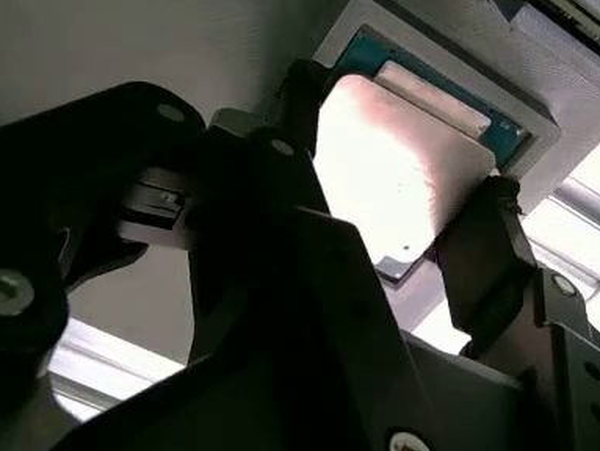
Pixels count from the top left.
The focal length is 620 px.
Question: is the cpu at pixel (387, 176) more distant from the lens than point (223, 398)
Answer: Yes.

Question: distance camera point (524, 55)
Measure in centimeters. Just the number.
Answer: 13.9

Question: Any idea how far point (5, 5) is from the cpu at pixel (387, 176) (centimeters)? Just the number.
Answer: 9.6

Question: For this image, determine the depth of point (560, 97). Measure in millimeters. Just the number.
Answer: 145

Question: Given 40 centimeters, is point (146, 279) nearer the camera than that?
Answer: Yes.

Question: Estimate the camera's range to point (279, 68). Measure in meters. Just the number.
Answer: 0.148

